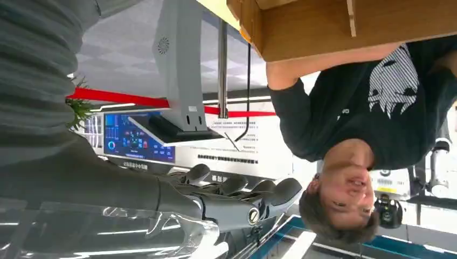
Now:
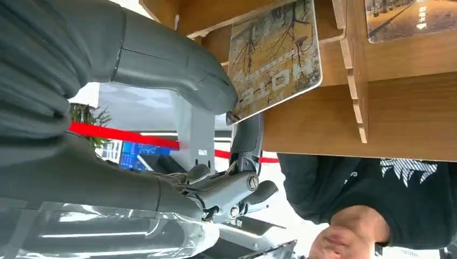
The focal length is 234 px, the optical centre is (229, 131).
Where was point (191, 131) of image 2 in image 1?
[178, 89]
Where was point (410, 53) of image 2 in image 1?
out of view
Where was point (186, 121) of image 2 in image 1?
[172, 78]
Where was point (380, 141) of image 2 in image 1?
[370, 33]
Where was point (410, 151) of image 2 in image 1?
[394, 38]
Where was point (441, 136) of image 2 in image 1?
[418, 20]
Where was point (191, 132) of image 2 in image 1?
[179, 89]
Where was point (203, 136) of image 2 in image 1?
[191, 93]
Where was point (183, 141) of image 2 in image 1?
[172, 100]
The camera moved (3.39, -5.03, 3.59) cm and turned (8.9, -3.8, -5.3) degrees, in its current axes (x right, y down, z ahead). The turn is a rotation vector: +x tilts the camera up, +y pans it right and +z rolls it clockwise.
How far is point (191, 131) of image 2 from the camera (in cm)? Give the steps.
Match in image 1: (178, 89)
Lens distortion: small
With the camera's turn undone = (178, 89) rotated by (-8.9, 3.8, 5.3) degrees = (197, 122)
Parallax in y = 122 - 131 = -9 px, too small to triangulate
Depth by eye: about 122.9 cm
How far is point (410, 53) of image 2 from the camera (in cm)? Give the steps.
Match in image 1: out of view, so can't triangulate
Depth by eye: about 15.5 cm
